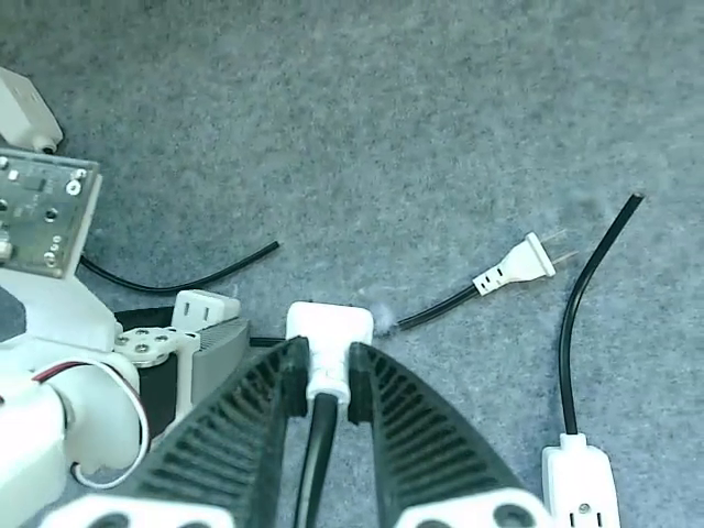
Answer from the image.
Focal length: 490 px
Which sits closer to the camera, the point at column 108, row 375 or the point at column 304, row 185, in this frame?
The point at column 108, row 375
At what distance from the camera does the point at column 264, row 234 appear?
0.28 m
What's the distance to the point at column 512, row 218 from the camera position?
0.26 m
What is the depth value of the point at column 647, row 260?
0.25 m
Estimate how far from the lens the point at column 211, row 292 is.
0.28 m
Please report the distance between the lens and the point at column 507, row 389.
0.25 m
